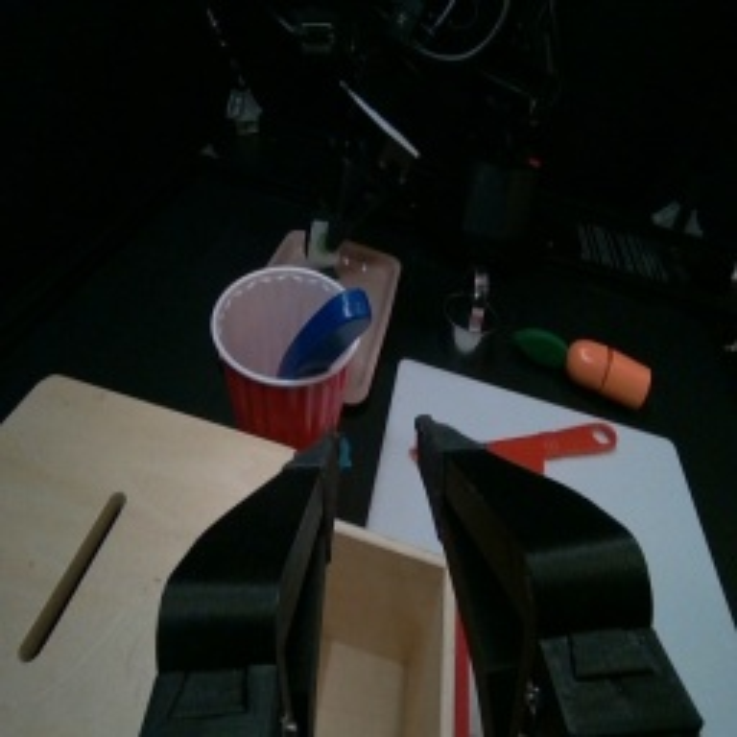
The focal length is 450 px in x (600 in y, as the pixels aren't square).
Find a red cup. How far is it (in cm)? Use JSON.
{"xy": [286, 410], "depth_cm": 25.7}
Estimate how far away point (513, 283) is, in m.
0.516
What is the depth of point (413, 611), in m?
0.226
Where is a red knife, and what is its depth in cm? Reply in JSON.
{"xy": [539, 447], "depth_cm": 36.3}
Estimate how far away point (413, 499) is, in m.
0.325
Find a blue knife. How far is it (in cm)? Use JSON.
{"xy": [335, 320], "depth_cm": 21.4}
